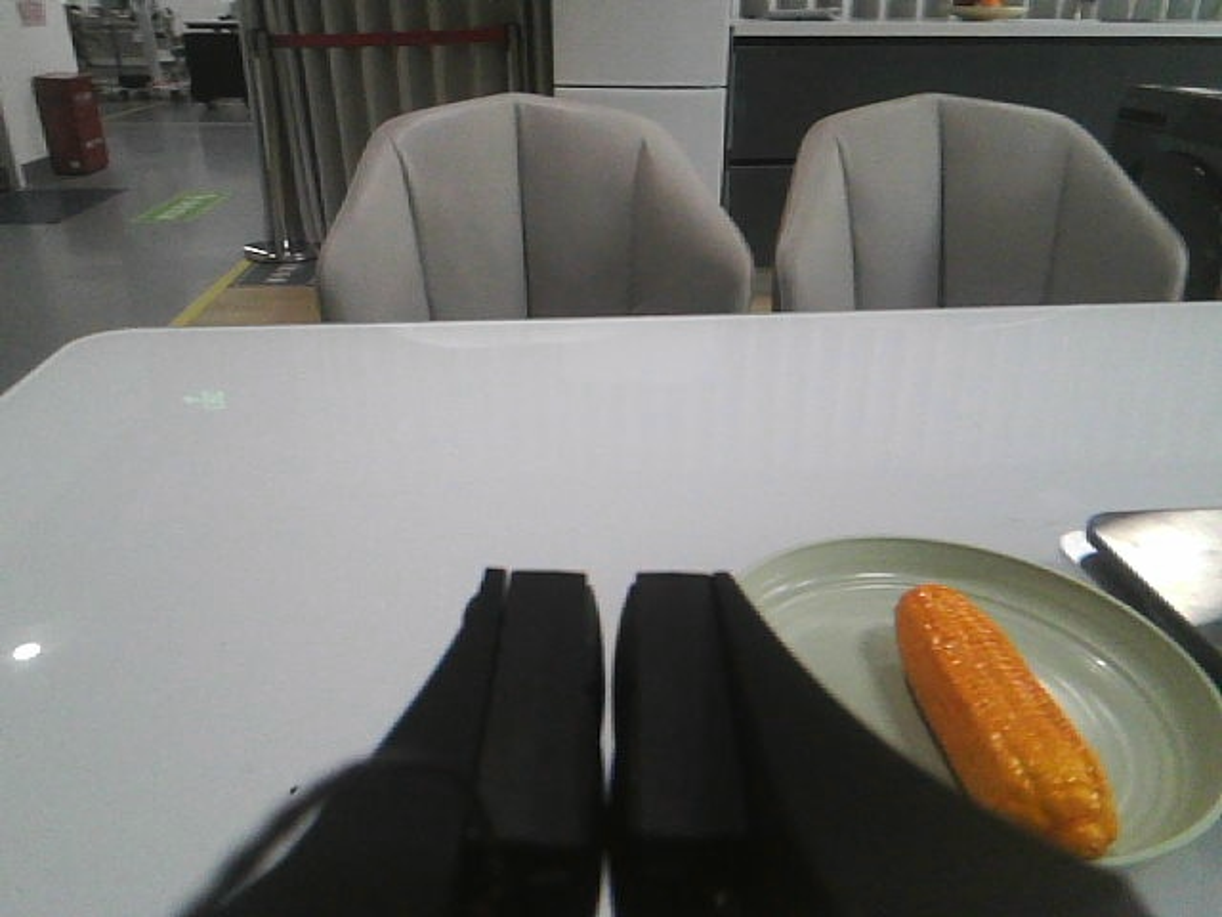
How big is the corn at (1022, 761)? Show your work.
Actual span ~ 12.1 cm
Opposite edges: (901, 601), (1095, 857)
Span in pixels = sqrt((1095 - 901)**2 + (857 - 601)**2) = 321 px
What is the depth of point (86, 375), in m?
0.755
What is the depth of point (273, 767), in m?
0.369
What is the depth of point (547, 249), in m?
1.149
